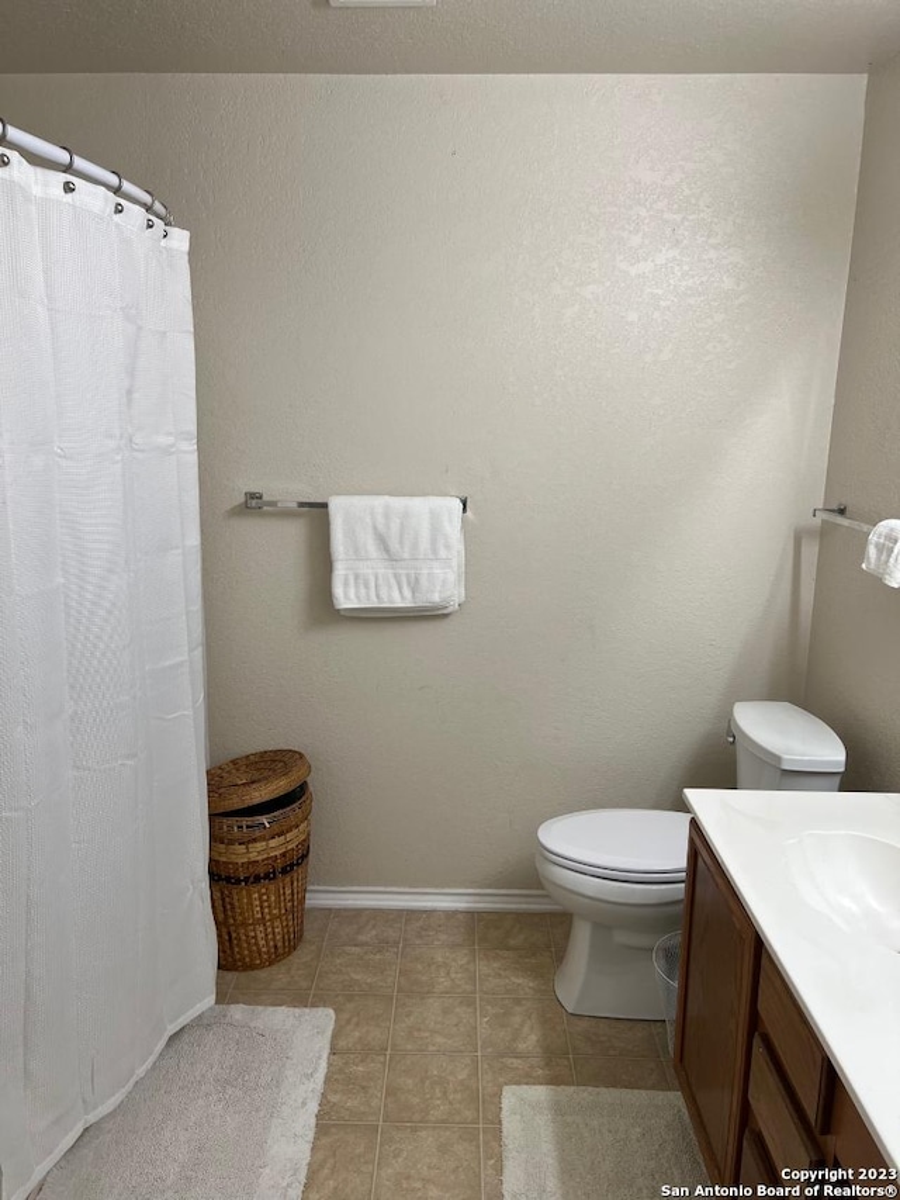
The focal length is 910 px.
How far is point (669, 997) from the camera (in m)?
2.170
